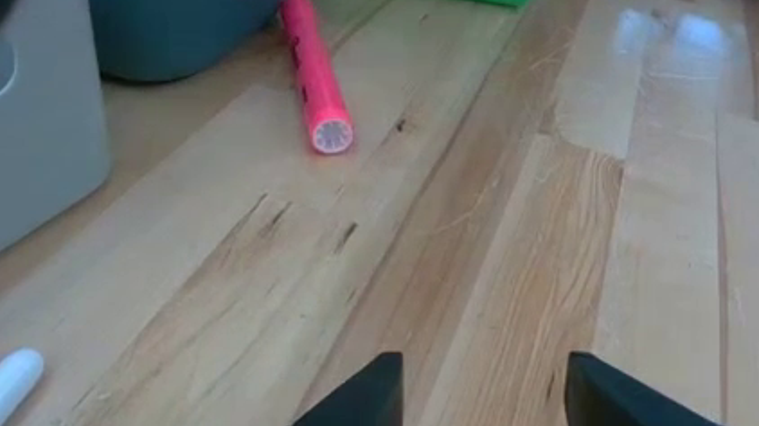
(1) What lateral and vertical jog brings the TCP onto the line toward the pink marker at [312, 78]? (in millimeters) Count right and up as positive.
Solution: (-66, 52)
(2) Distance of the pink marker at [312, 78] from the lens? (in millimeters)
Solution: 258
